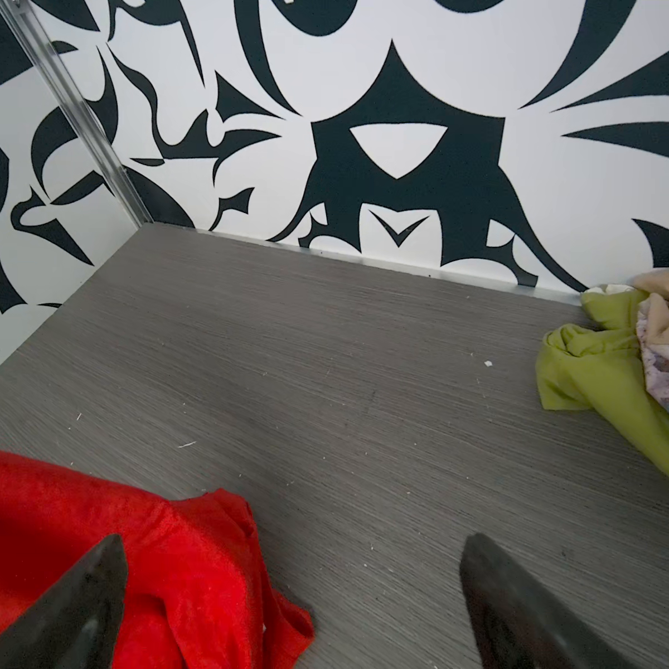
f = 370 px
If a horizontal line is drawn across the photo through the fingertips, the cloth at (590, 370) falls above it.
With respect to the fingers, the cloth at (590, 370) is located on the right.
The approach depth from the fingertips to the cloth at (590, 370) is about 20.4 cm.
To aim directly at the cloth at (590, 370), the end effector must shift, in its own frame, down.
